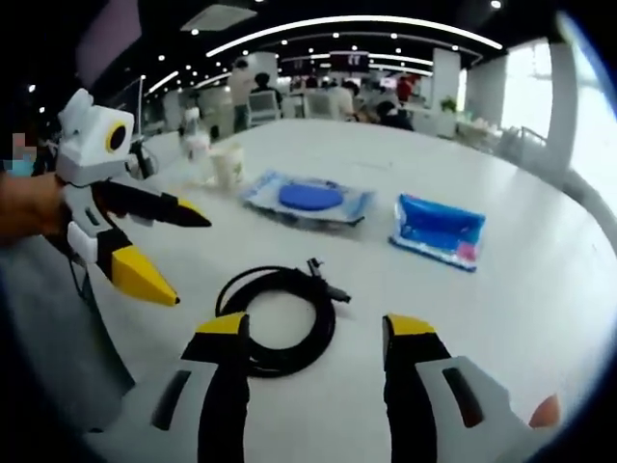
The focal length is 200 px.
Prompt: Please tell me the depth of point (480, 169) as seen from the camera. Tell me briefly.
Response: It's 1.6 feet away.

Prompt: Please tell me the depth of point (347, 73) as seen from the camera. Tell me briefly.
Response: It's 8.2 feet away.

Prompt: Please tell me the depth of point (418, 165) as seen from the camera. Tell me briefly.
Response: It's 1.5 feet away.

